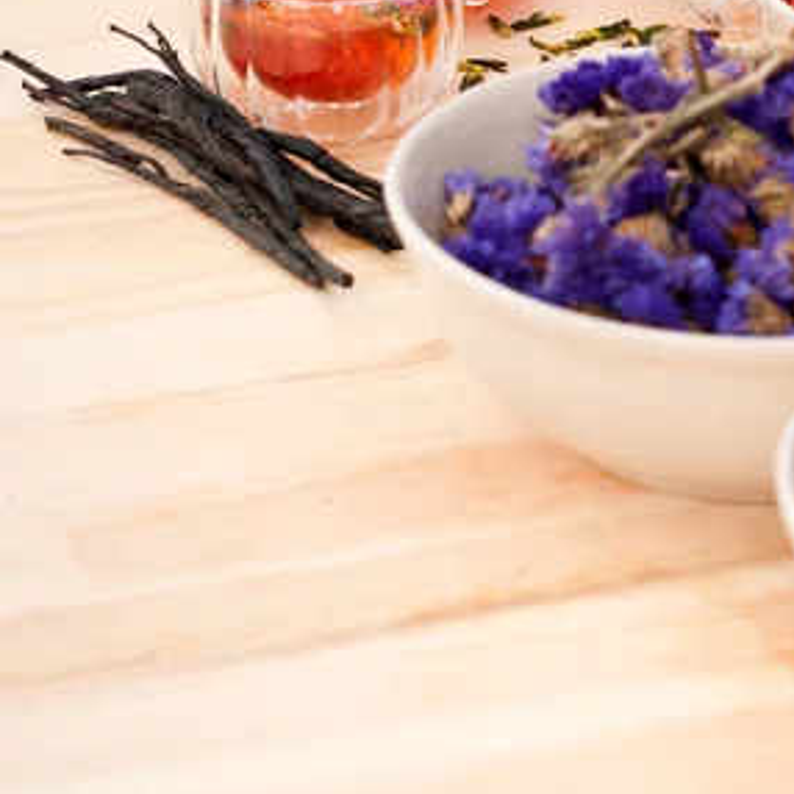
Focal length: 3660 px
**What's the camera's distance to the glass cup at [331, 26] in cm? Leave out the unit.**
102.2

